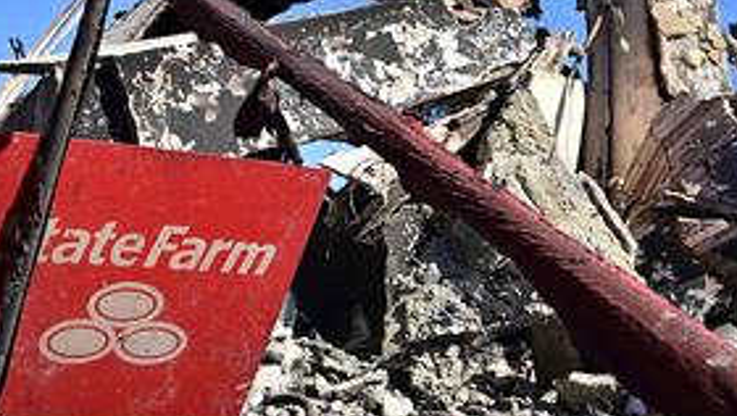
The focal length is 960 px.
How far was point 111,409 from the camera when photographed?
295 cm

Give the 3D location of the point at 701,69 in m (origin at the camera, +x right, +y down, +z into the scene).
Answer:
(2.06, -0.88, 6.45)

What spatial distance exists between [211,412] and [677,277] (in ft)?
9.70

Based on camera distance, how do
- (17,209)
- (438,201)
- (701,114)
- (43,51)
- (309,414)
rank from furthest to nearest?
(43,51) > (701,114) > (309,414) > (17,209) > (438,201)

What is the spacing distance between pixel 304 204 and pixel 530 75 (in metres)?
3.41

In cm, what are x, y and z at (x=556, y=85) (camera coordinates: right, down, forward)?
(119, -80, 647)

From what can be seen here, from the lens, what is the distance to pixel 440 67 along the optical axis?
561 cm

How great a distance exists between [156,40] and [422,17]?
159 centimetres

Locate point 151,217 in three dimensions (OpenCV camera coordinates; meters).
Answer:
(-0.64, 0.03, 2.77)

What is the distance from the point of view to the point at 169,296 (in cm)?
291

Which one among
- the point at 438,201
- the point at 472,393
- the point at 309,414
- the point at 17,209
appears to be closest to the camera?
the point at 438,201

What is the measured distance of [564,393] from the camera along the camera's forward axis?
4021 millimetres

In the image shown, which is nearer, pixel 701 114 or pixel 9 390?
pixel 9 390

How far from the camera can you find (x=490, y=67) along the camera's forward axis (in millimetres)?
5770

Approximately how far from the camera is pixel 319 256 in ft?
16.0

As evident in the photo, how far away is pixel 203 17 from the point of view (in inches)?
67.7

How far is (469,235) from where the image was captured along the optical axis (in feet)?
15.0

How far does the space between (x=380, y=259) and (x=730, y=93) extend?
2892 mm

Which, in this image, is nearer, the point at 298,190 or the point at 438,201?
the point at 438,201

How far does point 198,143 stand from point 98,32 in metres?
2.51

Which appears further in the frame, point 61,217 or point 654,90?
point 654,90

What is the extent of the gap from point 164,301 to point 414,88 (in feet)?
9.40

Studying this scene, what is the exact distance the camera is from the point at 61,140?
245 cm
